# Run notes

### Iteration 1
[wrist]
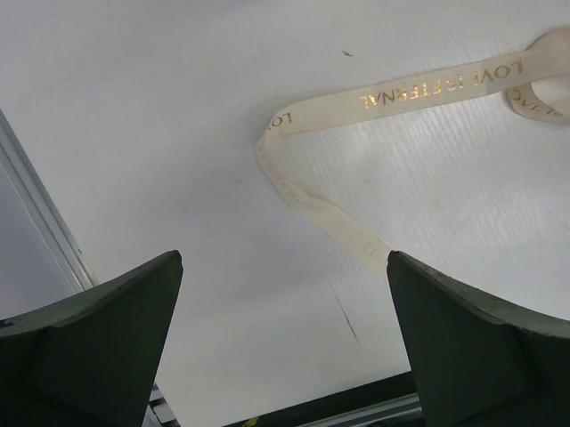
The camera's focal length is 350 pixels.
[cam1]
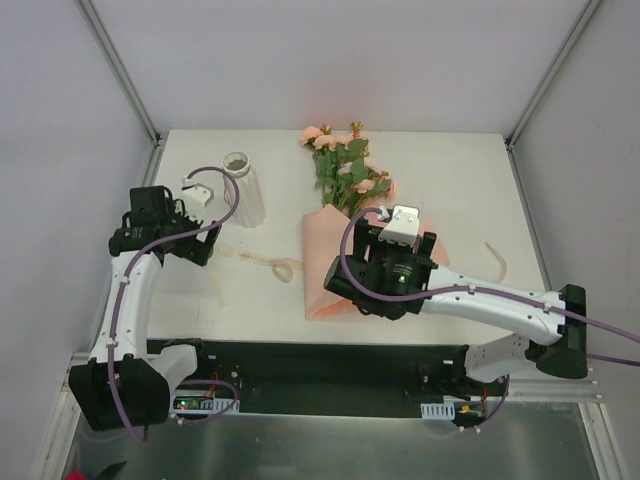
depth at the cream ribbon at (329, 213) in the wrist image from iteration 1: 0.29 m

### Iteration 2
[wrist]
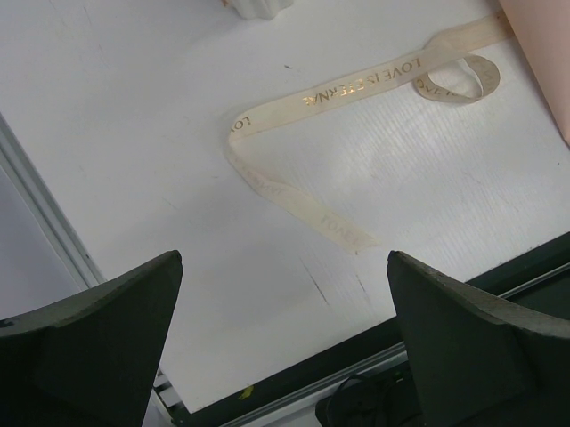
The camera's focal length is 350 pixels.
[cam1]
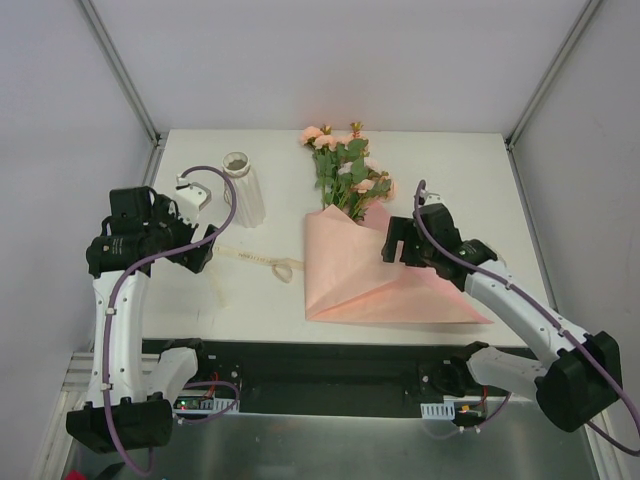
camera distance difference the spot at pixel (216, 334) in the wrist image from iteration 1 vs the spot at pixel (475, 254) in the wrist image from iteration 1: 0.05 m
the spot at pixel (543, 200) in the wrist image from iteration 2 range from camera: 0.33 m

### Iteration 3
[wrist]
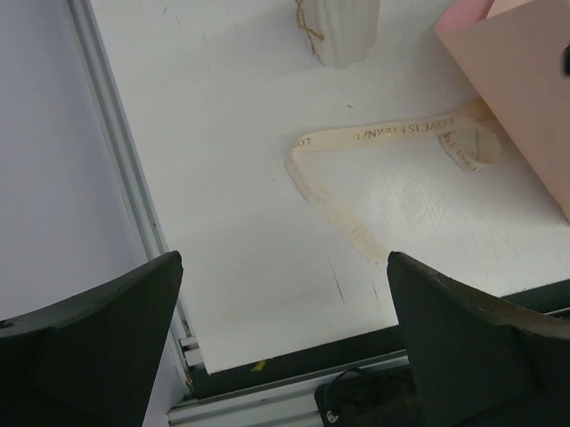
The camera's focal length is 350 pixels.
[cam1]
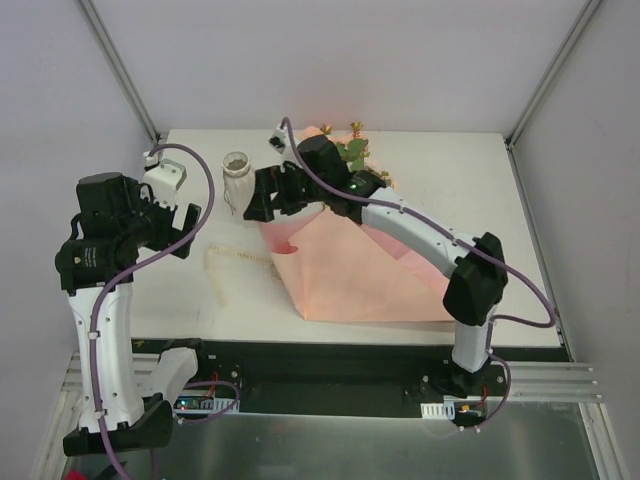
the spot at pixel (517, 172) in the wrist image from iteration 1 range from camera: 0.26 m
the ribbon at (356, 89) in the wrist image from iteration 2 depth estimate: 0.33 m
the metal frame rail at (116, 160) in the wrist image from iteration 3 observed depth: 0.53 m
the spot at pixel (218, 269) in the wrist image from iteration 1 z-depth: 0.31 m
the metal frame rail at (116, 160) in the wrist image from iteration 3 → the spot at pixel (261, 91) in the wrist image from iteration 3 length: 0.25 m
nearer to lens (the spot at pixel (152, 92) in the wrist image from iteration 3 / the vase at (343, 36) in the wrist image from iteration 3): The vase at (343, 36) in the wrist image from iteration 3
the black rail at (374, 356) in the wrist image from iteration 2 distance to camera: 0.38 m
